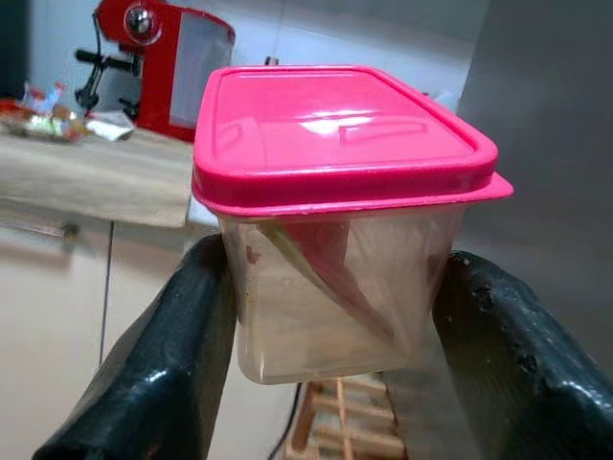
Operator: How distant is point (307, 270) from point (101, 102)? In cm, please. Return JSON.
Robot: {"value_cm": 110.7}
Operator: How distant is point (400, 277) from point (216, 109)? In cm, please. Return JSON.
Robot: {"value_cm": 6.6}
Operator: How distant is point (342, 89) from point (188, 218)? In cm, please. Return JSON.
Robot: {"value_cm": 38.3}
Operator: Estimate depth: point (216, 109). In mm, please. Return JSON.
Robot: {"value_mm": 106}
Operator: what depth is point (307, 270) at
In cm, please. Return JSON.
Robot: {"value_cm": 8.4}
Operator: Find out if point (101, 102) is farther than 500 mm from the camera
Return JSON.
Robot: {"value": true}
